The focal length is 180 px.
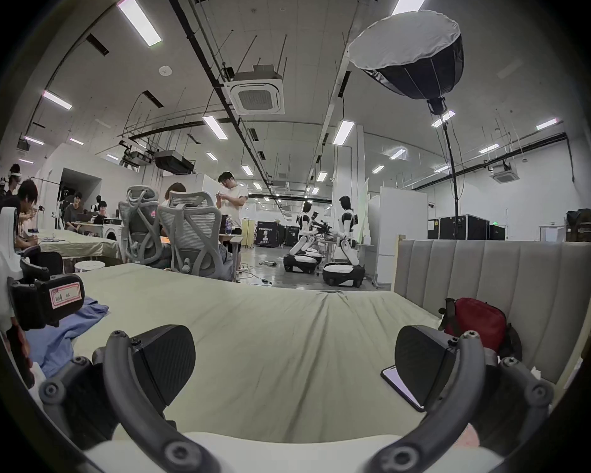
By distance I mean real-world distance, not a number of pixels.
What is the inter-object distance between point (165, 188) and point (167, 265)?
6539 mm

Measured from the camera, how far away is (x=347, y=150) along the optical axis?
5747 mm

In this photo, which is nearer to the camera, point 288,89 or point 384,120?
point 288,89

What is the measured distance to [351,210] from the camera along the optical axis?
115.22 inches

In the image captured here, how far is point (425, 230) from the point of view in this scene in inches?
105.51

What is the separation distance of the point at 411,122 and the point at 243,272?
686.5cm

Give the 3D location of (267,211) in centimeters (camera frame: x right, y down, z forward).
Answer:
(-128.9, -115.9, 812.5)

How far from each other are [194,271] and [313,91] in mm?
5349

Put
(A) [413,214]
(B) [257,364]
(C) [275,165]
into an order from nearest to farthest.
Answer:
(B) [257,364] → (A) [413,214] → (C) [275,165]

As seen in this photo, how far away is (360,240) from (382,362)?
3172mm

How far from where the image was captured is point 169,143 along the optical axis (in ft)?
18.289

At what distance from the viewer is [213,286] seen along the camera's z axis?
0.904m

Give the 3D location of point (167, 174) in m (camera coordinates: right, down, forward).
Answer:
(-5.424, -2.642, 6.068)

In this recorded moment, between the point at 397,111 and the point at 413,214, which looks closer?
the point at 413,214

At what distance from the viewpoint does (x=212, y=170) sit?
704.1 cm

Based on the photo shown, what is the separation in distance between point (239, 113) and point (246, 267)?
3.274m

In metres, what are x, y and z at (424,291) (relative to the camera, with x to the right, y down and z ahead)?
(0.632, 0.267, 0.703)

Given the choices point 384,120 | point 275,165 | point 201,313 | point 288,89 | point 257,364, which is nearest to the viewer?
point 257,364

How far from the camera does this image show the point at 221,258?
1243mm

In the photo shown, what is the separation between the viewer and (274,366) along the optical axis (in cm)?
35.8

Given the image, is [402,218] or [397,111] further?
[397,111]

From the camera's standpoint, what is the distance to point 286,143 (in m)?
6.801

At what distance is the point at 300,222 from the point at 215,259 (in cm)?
266.1
